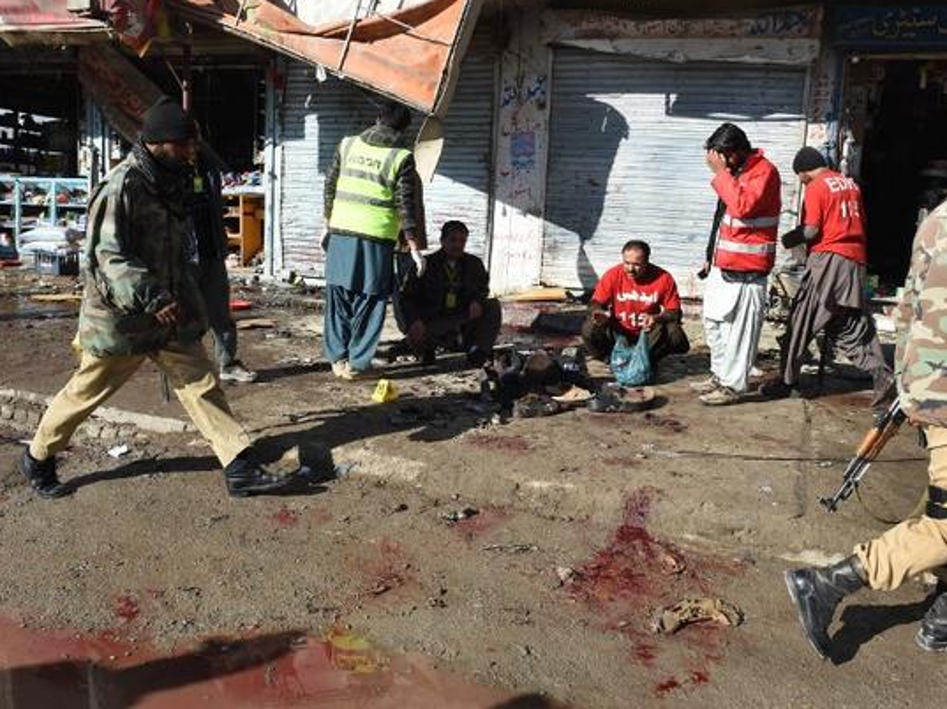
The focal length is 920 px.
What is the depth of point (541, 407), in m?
5.500
